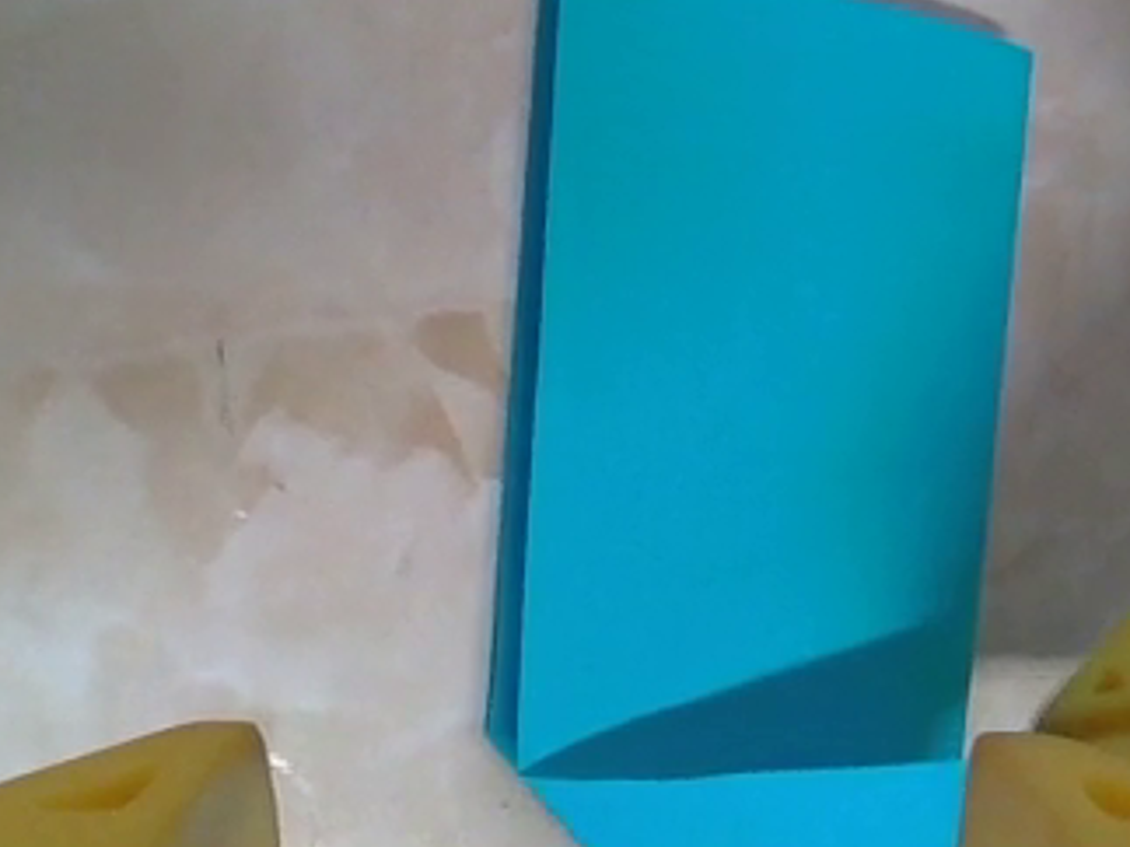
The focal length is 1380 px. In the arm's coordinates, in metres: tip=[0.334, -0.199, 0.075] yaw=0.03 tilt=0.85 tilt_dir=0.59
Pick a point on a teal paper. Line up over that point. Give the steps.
Teal paper: at (774, 159)
Spot straight below the gripper: (193, 616)
Offset right in the image ≈ 0.083 m
Offset up in the image ≈ 0.050 m
Image right, in the arm's axes = (cos(yaw), sin(yaw)) = (cos(0.03), sin(0.03)) = (1.000, 0.030)
Image up, in the arm's axes = (-sin(yaw), cos(yaw)) = (-0.030, 1.000)
Move = offset right × image right + offset up × image up = 0.083 × (1.000, 0.030) + 0.050 × (-0.030, 1.000) = (0.082, 0.052) m
New position = tip + move = (0.334, -0.199) + (0.082, 0.052) = (0.416, -0.147) m
Distance to move = √(0.082² + 0.052²) = 0.097 m
Already lined up (within 0.02 m)? 0.097 ≥ 0.02, so no
